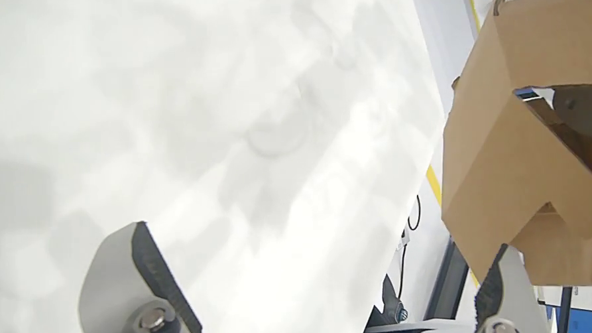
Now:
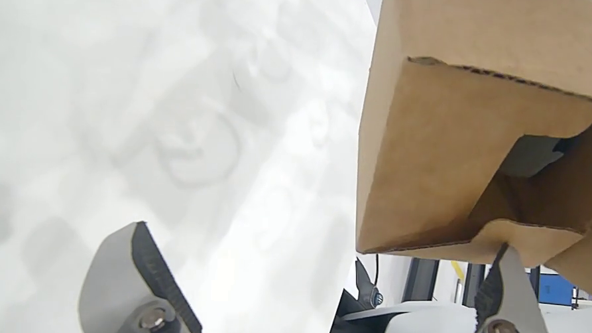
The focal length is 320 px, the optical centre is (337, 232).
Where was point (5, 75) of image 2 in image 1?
[110, 66]
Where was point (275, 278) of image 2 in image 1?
[317, 278]
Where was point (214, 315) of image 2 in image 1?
[261, 307]
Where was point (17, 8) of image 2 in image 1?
[124, 6]
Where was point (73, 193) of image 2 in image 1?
[156, 178]
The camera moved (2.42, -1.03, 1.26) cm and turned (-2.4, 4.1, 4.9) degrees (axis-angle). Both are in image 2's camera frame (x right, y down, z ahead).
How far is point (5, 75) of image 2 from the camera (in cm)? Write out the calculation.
Match in image 1: (110, 66)
Lens distortion: too large to triangulate
Estimated depth ≈ 16.8 cm
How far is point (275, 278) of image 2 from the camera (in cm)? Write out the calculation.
Match in image 1: (317, 278)
Lens distortion: small
Without the rotation = (317, 278) rotated by (2.4, -4.1, -4.9) degrees = (298, 267)
Parallax in x = 298 - 275 = 23 px
Pixels from centre = 298 - 337 = -39 px
Depth = (focal length * move right - pixels from centre * move ahead) / parallax = (320 * 2.42 - (-39) * 1.26) / 23 = (774.4 - (-49.14)) / 23 = 823.54 / 23 = 35.8 cm
